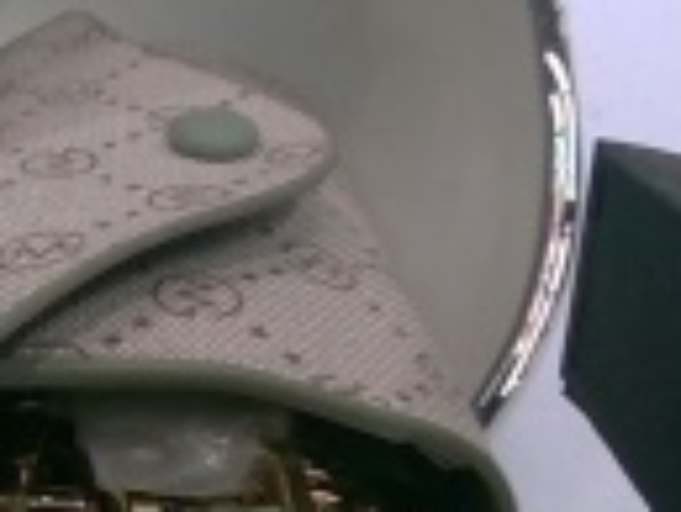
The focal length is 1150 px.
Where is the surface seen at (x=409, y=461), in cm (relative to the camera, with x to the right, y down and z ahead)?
(0.6, 1.9, 11.0)

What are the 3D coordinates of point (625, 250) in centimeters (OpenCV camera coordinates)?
(2.4, -0.1, 10.7)

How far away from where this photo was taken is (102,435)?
0.101 meters

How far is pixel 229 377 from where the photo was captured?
0.327ft

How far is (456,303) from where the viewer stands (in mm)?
146

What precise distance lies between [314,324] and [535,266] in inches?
1.44

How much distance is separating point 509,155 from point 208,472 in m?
0.068

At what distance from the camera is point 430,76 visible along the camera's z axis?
162 mm

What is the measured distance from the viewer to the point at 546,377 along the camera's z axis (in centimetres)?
21.1

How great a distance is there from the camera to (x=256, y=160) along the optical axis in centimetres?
12.0

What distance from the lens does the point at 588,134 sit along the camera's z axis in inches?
9.19

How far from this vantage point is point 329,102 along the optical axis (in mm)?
172

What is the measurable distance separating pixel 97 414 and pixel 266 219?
0.029 metres

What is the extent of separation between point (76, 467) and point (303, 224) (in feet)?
0.116

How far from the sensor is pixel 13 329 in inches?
3.81

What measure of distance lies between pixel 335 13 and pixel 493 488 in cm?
8.6

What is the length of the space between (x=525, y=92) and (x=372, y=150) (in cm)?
2.4

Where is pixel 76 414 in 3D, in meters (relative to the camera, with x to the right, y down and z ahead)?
(-0.024, 0.014, 0.103)
